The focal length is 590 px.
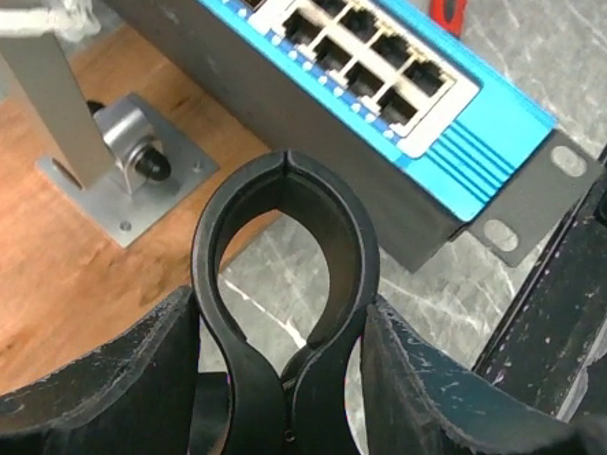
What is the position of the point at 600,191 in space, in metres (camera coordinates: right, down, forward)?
(0.272, -0.032, 0.536)

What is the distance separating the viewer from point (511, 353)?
461mm

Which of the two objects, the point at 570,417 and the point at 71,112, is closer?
the point at 71,112

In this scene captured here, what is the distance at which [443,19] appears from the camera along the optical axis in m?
0.581

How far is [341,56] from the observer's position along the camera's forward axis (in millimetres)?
196

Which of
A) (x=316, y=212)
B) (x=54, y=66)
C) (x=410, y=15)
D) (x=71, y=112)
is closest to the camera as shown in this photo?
(x=316, y=212)

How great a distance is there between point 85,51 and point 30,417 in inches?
19.18

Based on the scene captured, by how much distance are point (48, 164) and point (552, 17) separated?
0.524 m

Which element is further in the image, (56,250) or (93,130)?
(56,250)

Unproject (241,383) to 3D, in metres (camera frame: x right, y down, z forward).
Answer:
(-0.015, 0.037, 0.139)

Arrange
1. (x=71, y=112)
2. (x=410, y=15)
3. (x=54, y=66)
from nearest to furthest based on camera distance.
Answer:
(x=410, y=15), (x=54, y=66), (x=71, y=112)

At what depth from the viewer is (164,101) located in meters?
0.493

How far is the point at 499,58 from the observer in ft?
1.935

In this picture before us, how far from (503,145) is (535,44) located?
0.490m

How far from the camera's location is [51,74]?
296 mm

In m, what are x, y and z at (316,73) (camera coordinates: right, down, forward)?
(0.004, -0.050, 0.193)

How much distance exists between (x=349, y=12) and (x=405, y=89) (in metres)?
0.033

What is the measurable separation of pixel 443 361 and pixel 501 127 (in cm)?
10.6

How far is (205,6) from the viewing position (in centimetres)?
20.3

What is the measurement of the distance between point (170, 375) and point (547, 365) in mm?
420

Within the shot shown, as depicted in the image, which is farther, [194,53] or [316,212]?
[194,53]

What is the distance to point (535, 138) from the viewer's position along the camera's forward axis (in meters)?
0.179

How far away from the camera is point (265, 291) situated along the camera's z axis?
17.82 inches
